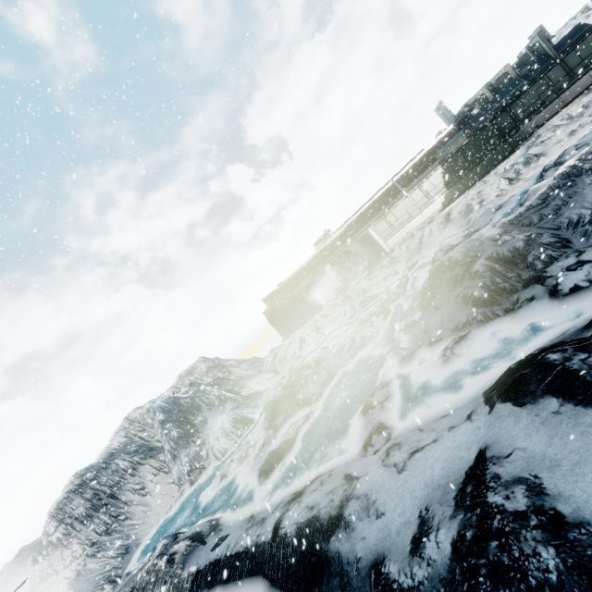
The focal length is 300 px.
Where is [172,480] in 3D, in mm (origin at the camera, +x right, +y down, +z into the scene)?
(-8076, 12069, 19359)

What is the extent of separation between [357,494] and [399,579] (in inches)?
82.9

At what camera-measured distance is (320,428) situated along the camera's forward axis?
39.0ft

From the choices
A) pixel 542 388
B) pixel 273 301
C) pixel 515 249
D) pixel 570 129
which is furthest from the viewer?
pixel 273 301

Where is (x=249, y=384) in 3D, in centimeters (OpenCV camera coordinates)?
(-400, 757, 2536)

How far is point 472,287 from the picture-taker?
9.66 metres

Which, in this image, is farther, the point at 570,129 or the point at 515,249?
the point at 570,129

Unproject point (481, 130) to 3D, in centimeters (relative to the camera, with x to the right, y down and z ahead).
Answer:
(1356, -1207, 2164)

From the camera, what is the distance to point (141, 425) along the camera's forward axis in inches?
959

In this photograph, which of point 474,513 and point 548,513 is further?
point 474,513

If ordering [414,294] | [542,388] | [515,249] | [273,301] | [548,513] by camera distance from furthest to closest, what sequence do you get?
[273,301] → [414,294] → [515,249] → [542,388] → [548,513]

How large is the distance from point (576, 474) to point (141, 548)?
19.5 meters

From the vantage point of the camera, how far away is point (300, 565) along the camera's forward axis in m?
6.29

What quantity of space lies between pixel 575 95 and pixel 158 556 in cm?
3378

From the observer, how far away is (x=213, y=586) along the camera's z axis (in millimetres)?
8156

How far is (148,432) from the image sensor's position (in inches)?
936

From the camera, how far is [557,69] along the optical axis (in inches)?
768

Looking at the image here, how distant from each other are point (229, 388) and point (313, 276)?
42.5 ft

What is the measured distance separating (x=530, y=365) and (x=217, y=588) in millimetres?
9592

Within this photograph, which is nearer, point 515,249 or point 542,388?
point 542,388

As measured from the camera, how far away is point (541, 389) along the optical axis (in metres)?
5.07

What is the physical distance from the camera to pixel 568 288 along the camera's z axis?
7238 millimetres

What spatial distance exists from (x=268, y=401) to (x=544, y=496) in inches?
520
